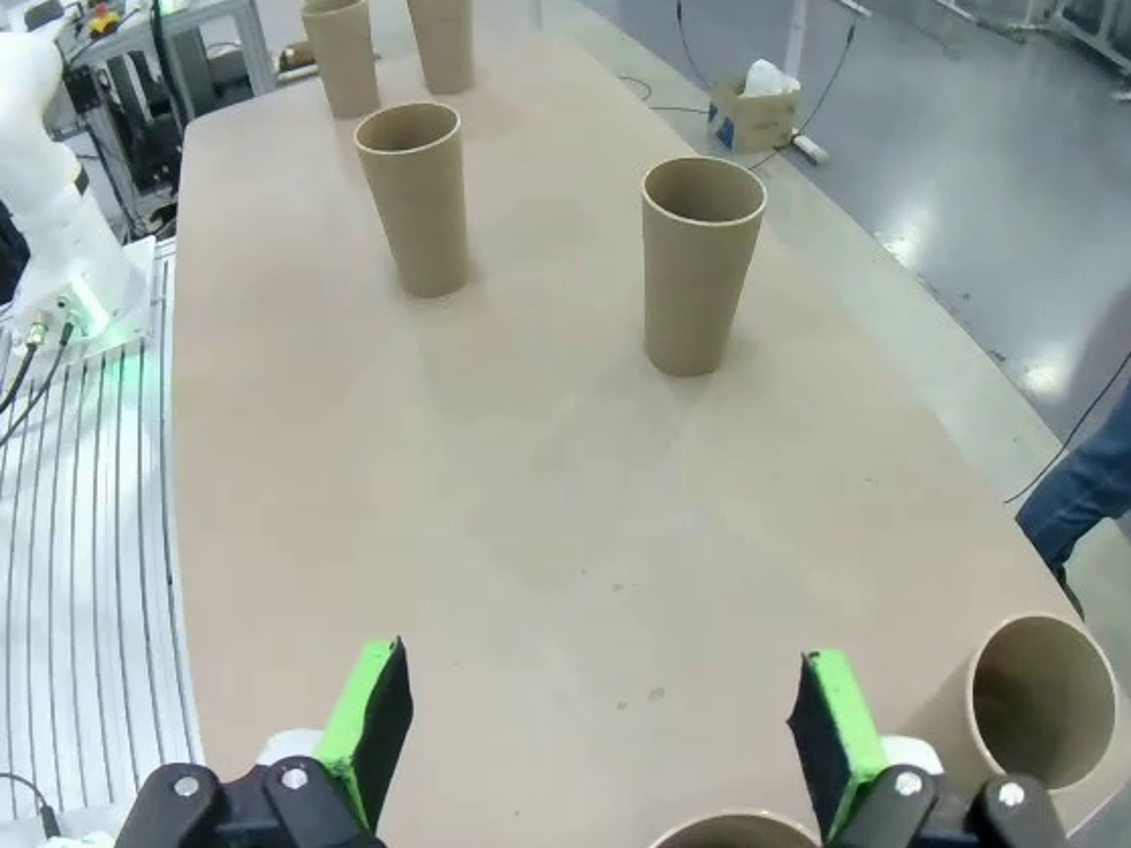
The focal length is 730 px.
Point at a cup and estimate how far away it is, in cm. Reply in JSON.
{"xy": [688, 191], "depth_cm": 52.1}
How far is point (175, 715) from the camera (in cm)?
56.0
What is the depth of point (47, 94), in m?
0.650
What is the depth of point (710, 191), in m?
0.518
